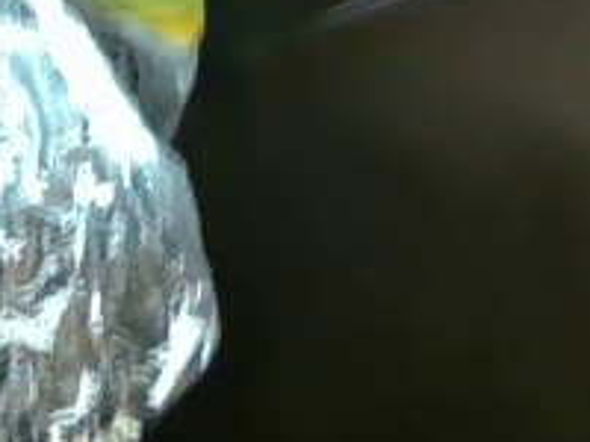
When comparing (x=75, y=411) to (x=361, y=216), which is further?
(x=361, y=216)

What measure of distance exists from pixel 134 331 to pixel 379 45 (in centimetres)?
5.3

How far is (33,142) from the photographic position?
0.098 meters

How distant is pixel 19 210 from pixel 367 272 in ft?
0.147

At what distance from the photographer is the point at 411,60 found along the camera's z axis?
127 mm

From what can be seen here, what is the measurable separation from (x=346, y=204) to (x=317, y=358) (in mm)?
20

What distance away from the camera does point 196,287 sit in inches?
3.87

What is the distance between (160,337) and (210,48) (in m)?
0.048

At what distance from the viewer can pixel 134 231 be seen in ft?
0.319

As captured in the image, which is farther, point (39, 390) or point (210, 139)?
point (210, 139)

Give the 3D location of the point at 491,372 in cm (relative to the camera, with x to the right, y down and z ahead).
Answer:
(2.3, 1.8, 11.7)

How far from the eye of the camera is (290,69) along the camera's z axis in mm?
128

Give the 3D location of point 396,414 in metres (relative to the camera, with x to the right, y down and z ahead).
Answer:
(0.012, 0.023, 0.117)

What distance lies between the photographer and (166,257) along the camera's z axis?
0.098 m

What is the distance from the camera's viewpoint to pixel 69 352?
99 millimetres

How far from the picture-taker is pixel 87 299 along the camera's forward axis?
0.321 ft

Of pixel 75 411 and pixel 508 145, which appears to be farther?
pixel 508 145

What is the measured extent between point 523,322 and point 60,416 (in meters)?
0.055

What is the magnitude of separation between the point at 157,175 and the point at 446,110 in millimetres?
44

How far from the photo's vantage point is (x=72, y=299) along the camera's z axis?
9.8 cm

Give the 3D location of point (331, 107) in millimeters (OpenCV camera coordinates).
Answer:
(4, -15, 126)
